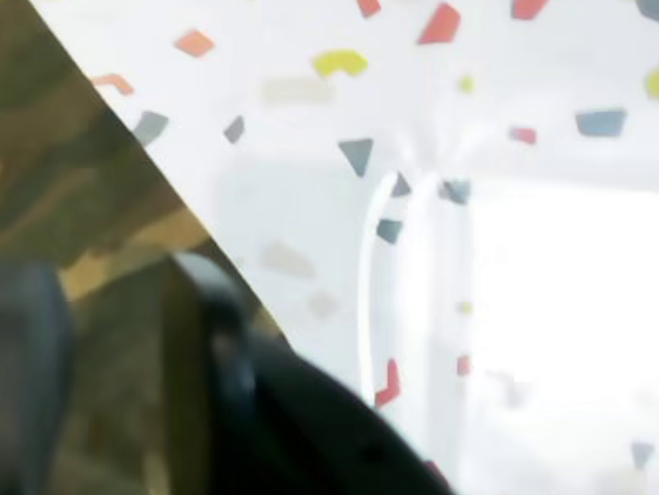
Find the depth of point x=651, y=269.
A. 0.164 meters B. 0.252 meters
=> B. 0.252 meters
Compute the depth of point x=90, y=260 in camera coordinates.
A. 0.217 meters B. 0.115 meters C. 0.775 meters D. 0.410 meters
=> A. 0.217 meters
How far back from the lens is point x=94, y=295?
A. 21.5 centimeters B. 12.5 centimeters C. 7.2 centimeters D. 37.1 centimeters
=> A. 21.5 centimeters
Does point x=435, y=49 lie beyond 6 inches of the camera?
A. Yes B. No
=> A. Yes
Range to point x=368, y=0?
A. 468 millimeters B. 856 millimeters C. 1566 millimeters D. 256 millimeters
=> D. 256 millimeters
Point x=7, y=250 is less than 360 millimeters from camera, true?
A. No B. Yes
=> B. Yes
